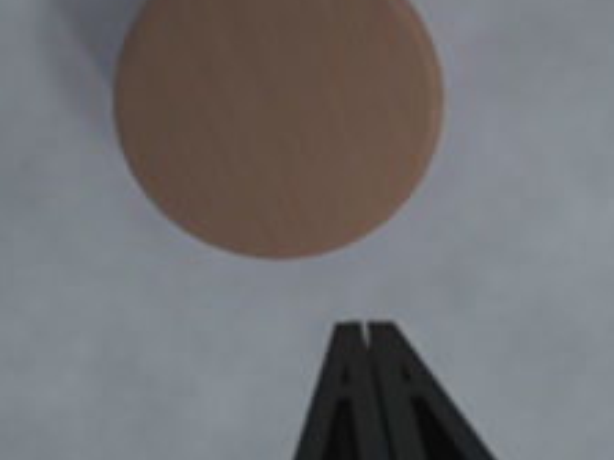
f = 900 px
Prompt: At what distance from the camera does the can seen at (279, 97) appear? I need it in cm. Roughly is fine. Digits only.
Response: 22

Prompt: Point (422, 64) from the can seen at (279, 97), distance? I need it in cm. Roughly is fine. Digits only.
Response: 4

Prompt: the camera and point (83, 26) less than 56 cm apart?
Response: Yes

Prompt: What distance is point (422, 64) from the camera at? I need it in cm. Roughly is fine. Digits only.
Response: 22

